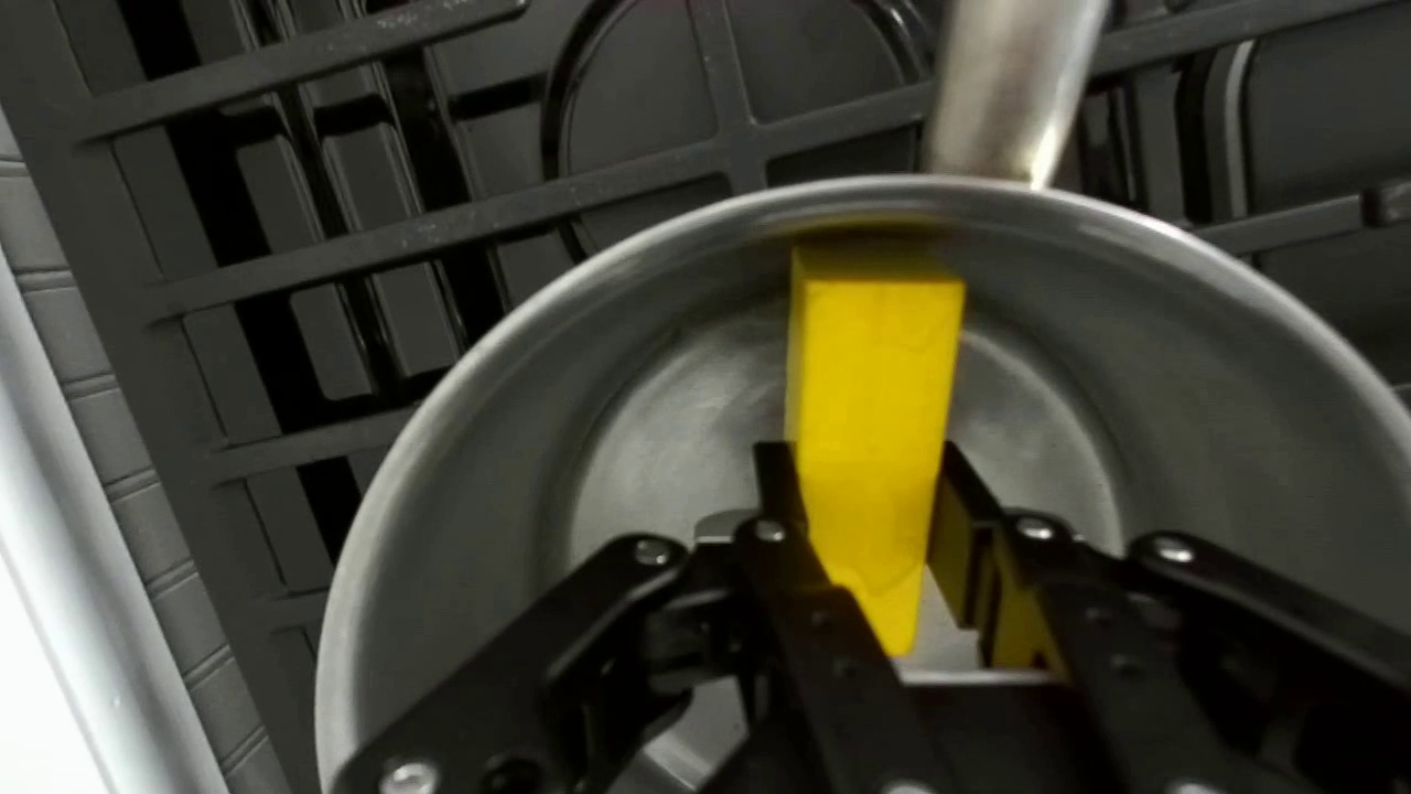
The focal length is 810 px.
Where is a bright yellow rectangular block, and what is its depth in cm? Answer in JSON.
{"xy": [879, 299], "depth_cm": 15.2}
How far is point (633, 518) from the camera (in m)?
0.22
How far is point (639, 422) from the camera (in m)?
0.22
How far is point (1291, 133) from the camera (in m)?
0.20
